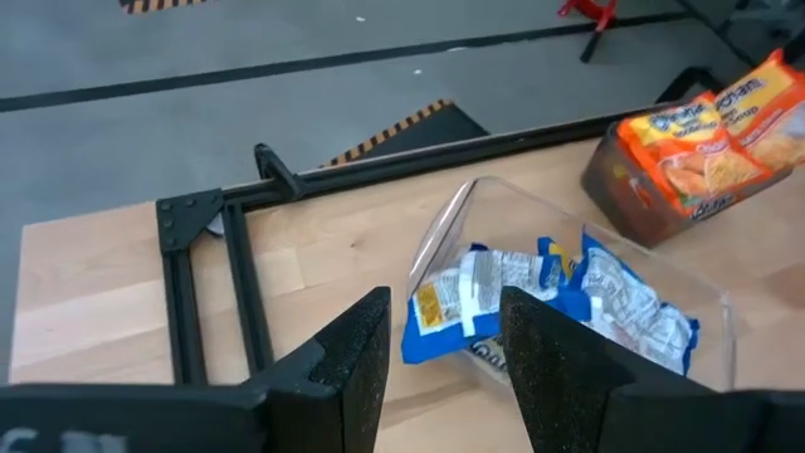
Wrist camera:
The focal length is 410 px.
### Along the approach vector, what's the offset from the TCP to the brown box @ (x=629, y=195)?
33.9 centimeters

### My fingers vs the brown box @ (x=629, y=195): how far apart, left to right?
Right 23.5 centimeters

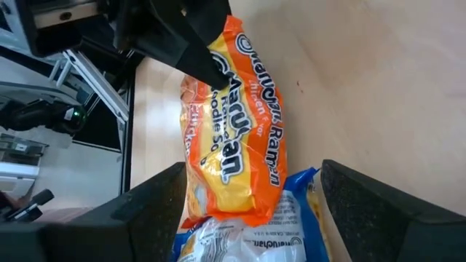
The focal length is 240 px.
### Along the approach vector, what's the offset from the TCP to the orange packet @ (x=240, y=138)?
2.9 centimeters

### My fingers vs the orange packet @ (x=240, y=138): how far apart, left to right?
Left 0.6 centimeters

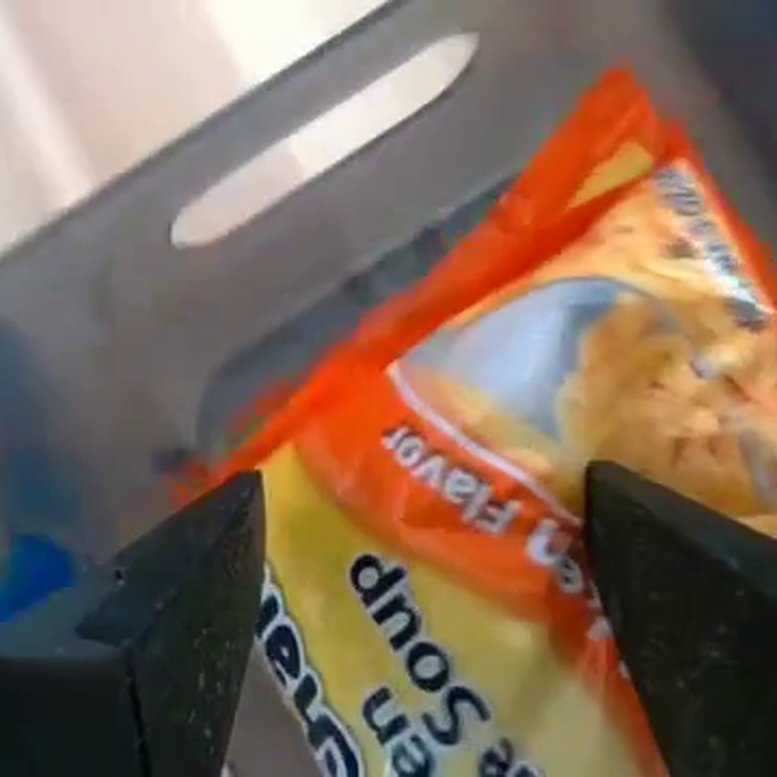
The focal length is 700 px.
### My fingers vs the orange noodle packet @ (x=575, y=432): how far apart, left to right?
Right 2.1 centimeters

